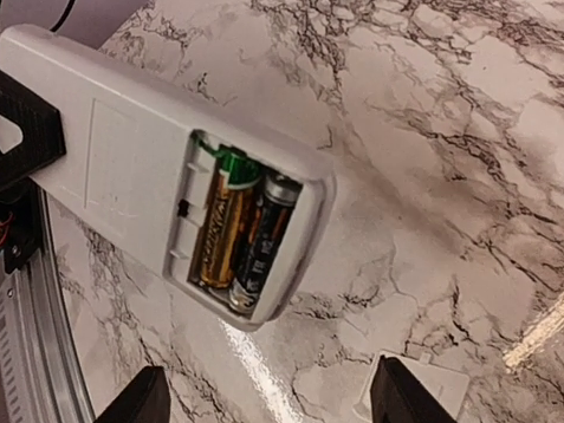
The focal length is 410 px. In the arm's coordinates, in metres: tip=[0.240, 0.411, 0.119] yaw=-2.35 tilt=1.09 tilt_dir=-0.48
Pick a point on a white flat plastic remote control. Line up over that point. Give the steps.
White flat plastic remote control: pixel (118, 151)
Going straight down, the gripper lands at: (378, 386)
Gap right in the picture ~ -0.026 m
Gap up in the picture ~ 0.056 m
Picture right, in the arm's axes = (cos(yaw), sin(yaw)) = (cos(-2.35), sin(-2.35)) = (-0.703, -0.711)
Picture up, in the arm's axes = (-sin(yaw), cos(yaw)) = (0.711, -0.703)
Move = gap right * picture right + gap up * picture up = -0.026 * (-0.703, -0.711) + 0.056 * (0.711, -0.703) = (0.058, -0.021) m
New position = tip + move = (0.240, 0.411) + (0.058, -0.021) = (0.298, 0.390) m
Distance to move = sqrt(0.058**2 + (-0.021)**2) = 0.062 m
Lined up before moving (within 0.02 m)? 0.062 >= 0.02, so no
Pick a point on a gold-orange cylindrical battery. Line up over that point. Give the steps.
Gold-orange cylindrical battery: pixel (218, 230)
Going straight down, the gripper lands at: (378, 386)
Gap right in the picture ~ -0.004 m
Gap up in the picture ~ 0.035 m
Picture right, in the arm's axes = (cos(yaw), sin(yaw)) = (cos(-2.35), sin(-2.35)) = (-0.703, -0.711)
Picture up, in the arm's axes = (-sin(yaw), cos(yaw)) = (0.711, -0.703)
Move = gap right * picture right + gap up * picture up = -0.004 * (-0.703, -0.711) + 0.035 * (0.711, -0.703) = (0.028, -0.022) m
New position = tip + move = (0.240, 0.411) + (0.028, -0.022) = (0.268, 0.389) m
Distance to move = sqrt(0.028**2 + (-0.022)**2) = 0.036 m
Lined up before moving (within 0.02 m)? 0.036 >= 0.02, so no
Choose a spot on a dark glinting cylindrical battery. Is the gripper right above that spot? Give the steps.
Dark glinting cylindrical battery: pixel (261, 235)
Going straight down, the gripper lands at: (378, 386)
Gap right in the picture ~ 0.007 m, after correcting for the viewing angle (in raw pixels, the point is left of the landing spot)
Gap up in the picture ~ 0.033 m
Picture right, in the arm's axes = (cos(yaw), sin(yaw)) = (cos(-2.35), sin(-2.35)) = (-0.703, -0.711)
Picture up, in the arm's axes = (-sin(yaw), cos(yaw)) = (0.711, -0.703)
Move = gap right * picture right + gap up * picture up = 0.007 * (-0.703, -0.711) + 0.033 * (0.711, -0.703) = (0.019, -0.028) m
New position = tip + move = (0.240, 0.411) + (0.019, -0.028) = (0.259, 0.383) m
Distance to move = sqrt(0.019**2 + (-0.028)**2) = 0.034 m
Lined up (within 0.02 m)? 0.034 >= 0.02, so no
